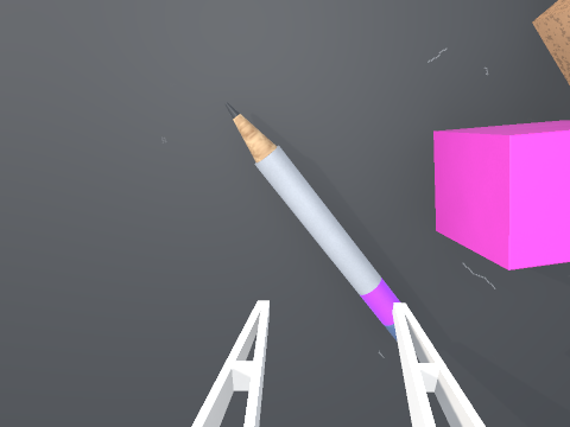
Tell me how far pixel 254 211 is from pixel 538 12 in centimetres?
15.1

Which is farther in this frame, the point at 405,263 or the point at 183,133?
the point at 405,263

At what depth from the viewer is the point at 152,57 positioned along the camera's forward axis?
19.1 centimetres

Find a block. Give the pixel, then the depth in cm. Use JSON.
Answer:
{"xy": [558, 189], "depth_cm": 15.4}

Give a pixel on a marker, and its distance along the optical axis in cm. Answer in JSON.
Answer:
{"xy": [318, 221], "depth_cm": 19.8}

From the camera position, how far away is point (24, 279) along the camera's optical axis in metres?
0.202

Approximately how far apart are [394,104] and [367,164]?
1.10 inches

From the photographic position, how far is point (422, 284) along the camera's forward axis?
0.222 m

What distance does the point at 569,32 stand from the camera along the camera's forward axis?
18.8 centimetres

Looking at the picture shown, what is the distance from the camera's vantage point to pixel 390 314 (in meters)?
0.209

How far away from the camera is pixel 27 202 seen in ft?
0.646

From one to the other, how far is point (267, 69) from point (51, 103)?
8.3cm

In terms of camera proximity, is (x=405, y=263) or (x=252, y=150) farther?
(x=405, y=263)

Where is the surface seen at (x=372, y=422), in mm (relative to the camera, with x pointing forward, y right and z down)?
(232, 42, 102)

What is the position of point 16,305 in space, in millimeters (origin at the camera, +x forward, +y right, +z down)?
(204, -108, 37)

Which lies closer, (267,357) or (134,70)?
(134,70)

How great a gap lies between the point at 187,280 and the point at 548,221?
0.142m

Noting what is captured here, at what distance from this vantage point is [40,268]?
202 mm

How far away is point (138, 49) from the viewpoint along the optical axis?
0.625ft
